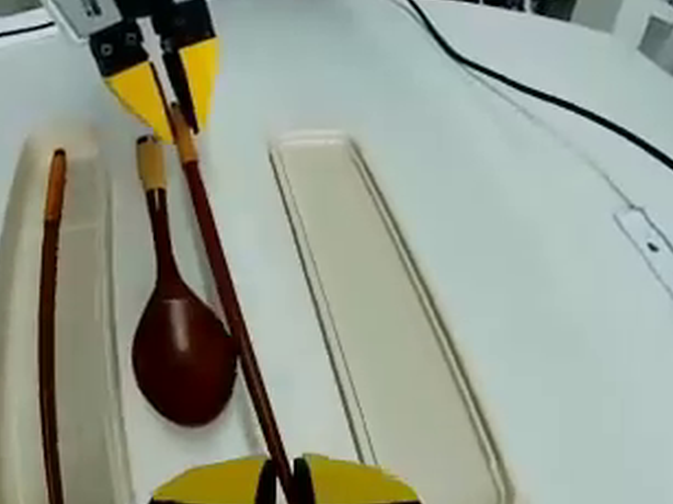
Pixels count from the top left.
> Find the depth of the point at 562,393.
The camera is 19.5 cm from the point at 562,393.
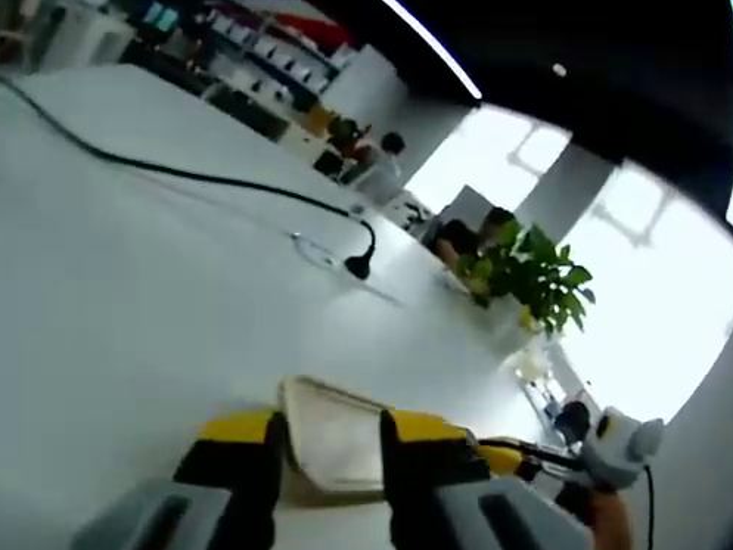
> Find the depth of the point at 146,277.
The camera is 14.3 cm from the point at 146,277.
